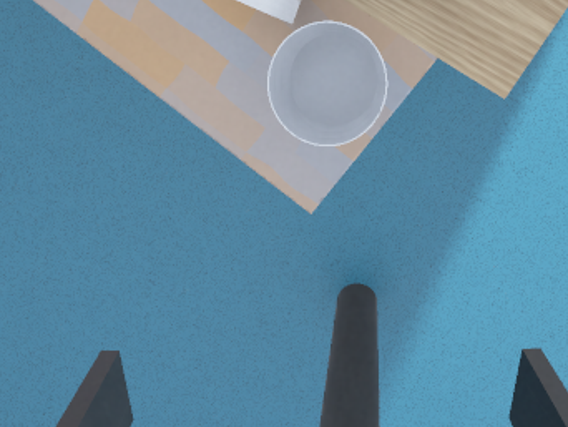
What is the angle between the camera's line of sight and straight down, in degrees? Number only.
19
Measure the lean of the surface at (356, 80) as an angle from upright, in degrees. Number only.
90
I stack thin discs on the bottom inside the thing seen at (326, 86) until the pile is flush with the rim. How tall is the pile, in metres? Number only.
0.064
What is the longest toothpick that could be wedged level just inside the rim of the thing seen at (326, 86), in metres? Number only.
0.075
